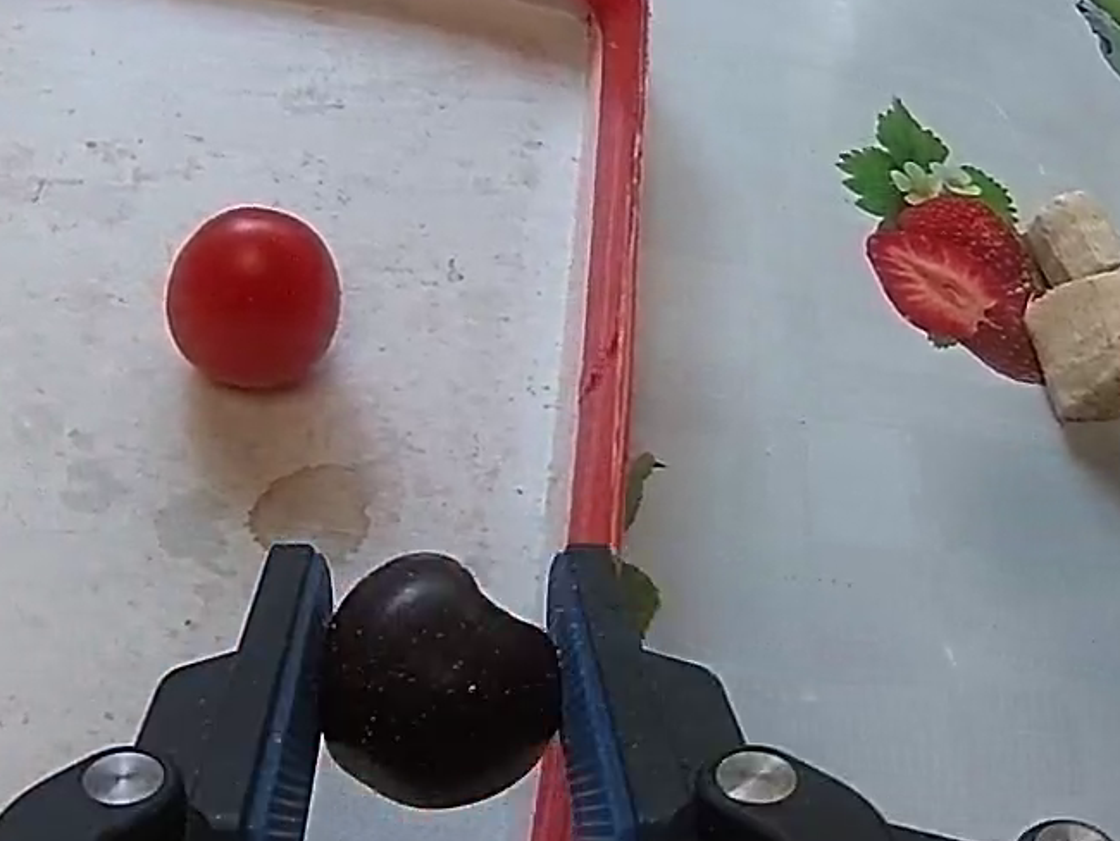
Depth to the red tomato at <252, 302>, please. 177 mm
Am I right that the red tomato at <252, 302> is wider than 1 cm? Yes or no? Yes
